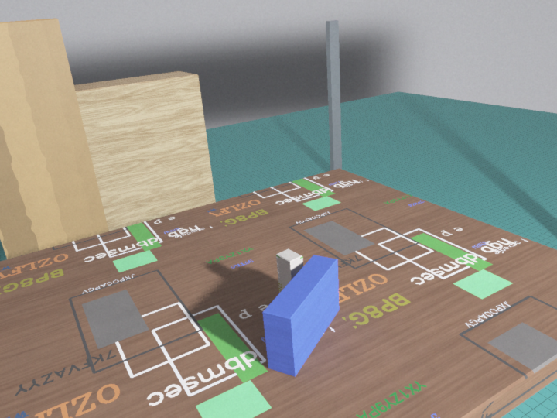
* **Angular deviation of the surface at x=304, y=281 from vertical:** 90 deg
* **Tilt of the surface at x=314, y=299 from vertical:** 0 deg
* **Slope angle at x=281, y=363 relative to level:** 90 deg
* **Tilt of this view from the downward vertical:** 67 deg
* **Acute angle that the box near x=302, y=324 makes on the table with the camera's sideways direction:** 62 deg
